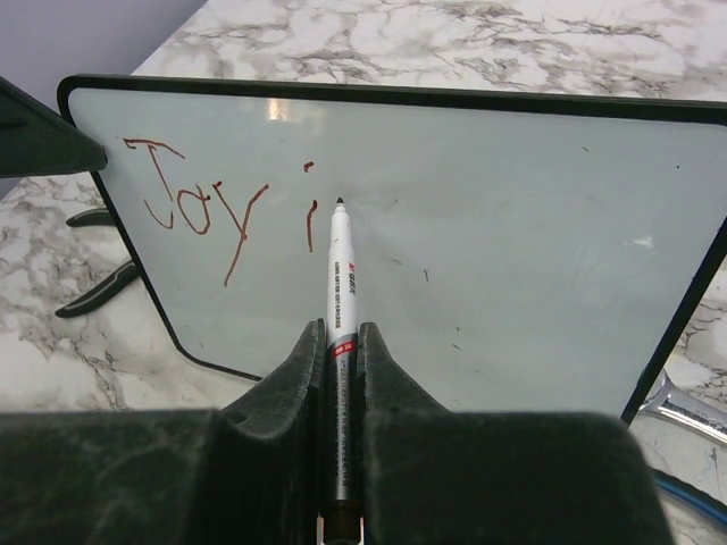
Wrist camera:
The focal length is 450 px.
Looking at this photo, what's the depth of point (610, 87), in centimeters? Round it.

Around 42 cm

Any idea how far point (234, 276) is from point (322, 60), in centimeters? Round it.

Around 36 cm

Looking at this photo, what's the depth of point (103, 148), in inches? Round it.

Around 9 in

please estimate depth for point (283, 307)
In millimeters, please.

Around 267 mm

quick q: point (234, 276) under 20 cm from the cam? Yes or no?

No

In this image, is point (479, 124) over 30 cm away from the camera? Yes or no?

No

